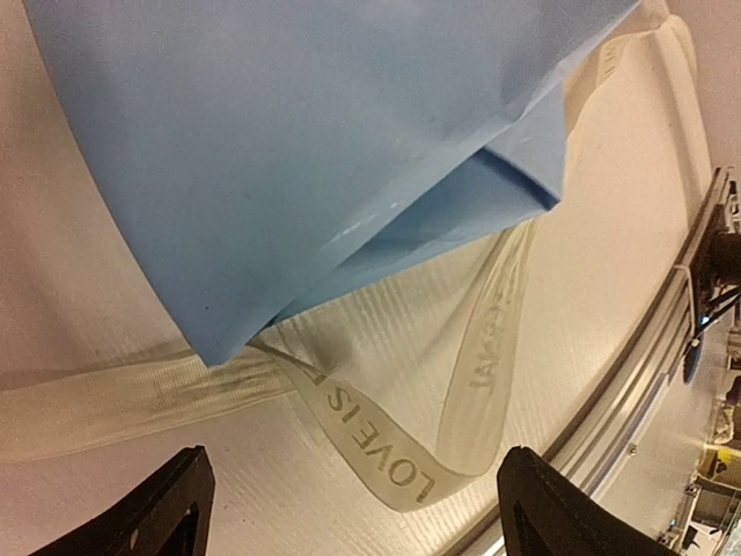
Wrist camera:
Input: need to line up on the blue sheet located at 266,170, how much each way
Tell me briefly.
Output: The offset is 2.1 centimeters left and 7.1 centimeters up.
Input: gripper pushed 1 centimeter where it points... still short of the blue sheet located at 266,170? (yes/no)
Output: yes
